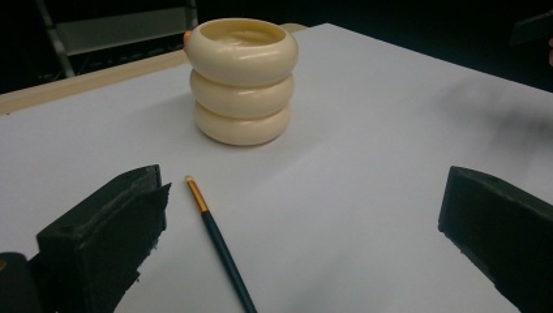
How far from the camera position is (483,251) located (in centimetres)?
7.4

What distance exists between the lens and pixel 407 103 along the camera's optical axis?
1.283 feet

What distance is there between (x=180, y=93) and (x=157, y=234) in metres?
0.311

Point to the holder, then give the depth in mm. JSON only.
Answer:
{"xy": [241, 78], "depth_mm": 235}

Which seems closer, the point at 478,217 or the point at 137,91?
the point at 478,217

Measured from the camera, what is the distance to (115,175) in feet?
0.810

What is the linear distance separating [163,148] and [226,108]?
0.257ft

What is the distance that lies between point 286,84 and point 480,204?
0.688 ft

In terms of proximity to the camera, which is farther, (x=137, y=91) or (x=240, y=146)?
(x=137, y=91)

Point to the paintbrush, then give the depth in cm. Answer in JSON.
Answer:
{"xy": [215, 240], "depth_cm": 20.3}

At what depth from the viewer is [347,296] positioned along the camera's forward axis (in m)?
0.186

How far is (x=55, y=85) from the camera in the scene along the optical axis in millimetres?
392

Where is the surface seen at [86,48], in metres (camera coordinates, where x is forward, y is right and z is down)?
(1.493, -1.011, -0.574)

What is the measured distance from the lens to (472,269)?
208 millimetres

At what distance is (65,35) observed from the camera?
1.404 m

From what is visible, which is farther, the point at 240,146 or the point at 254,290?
the point at 240,146

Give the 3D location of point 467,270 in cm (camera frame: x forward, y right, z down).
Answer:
(20.7, 14.1, 8.4)

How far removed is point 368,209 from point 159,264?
0.169 meters

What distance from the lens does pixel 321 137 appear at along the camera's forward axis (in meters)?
0.315
